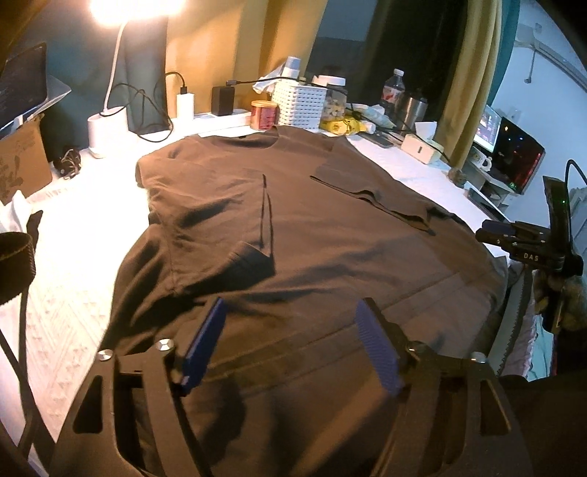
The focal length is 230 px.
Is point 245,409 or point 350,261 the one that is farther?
point 350,261

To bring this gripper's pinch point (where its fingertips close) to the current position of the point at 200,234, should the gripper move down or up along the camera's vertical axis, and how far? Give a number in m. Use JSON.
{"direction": "up", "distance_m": 0.042}

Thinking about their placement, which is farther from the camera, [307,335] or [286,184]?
[286,184]

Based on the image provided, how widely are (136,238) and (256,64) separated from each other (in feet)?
1.592

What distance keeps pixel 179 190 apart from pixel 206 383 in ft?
0.647

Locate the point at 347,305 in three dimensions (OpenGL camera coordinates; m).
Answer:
(0.047, -0.053, -0.181)

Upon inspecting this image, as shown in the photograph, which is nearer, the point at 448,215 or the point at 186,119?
the point at 448,215

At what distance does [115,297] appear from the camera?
12.6 centimetres

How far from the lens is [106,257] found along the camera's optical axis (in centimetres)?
16.2

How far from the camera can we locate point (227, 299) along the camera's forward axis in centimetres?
15.9

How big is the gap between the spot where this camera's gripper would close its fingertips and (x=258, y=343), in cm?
4.6

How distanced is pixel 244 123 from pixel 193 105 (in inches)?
5.00

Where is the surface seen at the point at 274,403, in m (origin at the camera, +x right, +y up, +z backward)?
(-0.012, -0.104, -0.117)

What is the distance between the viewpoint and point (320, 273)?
0.648 feet

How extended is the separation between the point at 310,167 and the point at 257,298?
0.243 meters

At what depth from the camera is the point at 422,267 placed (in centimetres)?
22.8

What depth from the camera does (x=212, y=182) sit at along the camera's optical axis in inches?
10.43

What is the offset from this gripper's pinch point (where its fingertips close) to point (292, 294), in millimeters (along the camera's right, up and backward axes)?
(0, -7, -47)

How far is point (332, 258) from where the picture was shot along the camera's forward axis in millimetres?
212

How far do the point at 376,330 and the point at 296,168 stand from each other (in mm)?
295

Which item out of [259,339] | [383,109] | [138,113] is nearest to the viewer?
[259,339]

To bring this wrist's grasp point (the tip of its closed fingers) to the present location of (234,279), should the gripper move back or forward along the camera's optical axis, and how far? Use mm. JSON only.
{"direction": "forward", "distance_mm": 38}

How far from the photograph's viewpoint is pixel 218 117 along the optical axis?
1.327 feet

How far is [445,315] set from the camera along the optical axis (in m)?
0.186

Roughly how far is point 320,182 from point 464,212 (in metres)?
0.316

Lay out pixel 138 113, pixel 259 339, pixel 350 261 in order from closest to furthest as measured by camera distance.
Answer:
pixel 259 339 → pixel 350 261 → pixel 138 113

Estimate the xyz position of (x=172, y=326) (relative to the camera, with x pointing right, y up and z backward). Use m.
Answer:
(-0.087, -0.061, -0.139)
